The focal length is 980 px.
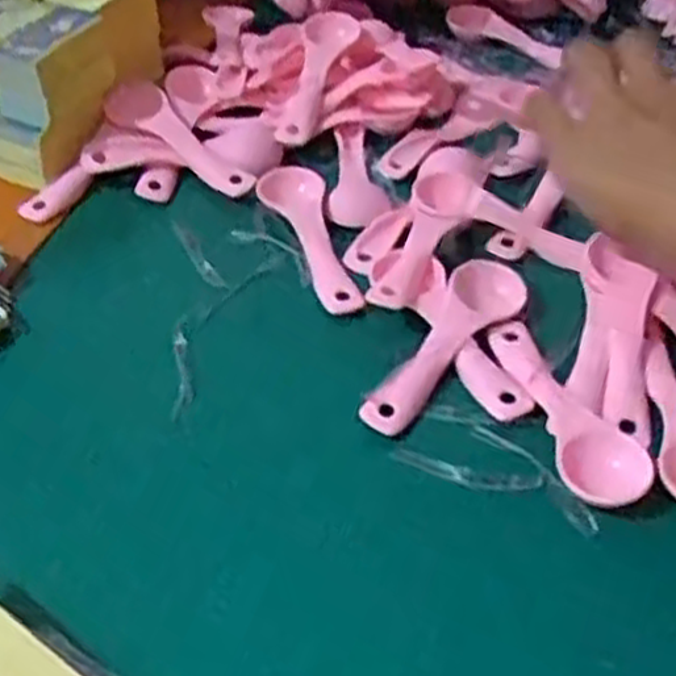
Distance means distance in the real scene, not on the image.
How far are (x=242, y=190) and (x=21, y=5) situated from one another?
166 millimetres

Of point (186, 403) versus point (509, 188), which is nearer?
point (186, 403)

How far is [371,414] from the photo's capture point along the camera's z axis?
42.2 centimetres

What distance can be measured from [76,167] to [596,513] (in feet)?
1.113

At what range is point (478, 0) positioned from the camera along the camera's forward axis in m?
0.665

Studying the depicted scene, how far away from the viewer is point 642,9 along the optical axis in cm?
68.8

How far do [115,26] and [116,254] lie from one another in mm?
146

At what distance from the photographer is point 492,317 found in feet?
1.496

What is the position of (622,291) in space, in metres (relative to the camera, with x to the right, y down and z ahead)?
(0.131, -0.022, 0.447)

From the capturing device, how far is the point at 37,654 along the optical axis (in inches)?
13.18

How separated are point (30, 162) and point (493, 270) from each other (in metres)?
0.266

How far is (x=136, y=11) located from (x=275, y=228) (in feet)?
0.567

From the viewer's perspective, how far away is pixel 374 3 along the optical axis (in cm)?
65.5

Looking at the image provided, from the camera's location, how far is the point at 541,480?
1.299 feet

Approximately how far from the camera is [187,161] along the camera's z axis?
21.88 inches

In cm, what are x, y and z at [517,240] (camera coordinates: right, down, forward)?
(9.4, -5.1, 50.7)

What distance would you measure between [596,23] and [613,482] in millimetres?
372

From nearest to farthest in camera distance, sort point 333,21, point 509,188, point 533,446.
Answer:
point 533,446, point 509,188, point 333,21

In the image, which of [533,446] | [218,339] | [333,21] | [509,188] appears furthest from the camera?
[333,21]

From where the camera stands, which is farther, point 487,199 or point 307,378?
point 487,199

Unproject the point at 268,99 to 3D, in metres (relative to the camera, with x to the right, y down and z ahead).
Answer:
(-0.042, -0.146, 0.591)

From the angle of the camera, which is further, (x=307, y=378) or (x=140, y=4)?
(x=140, y=4)

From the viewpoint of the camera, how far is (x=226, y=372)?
452mm
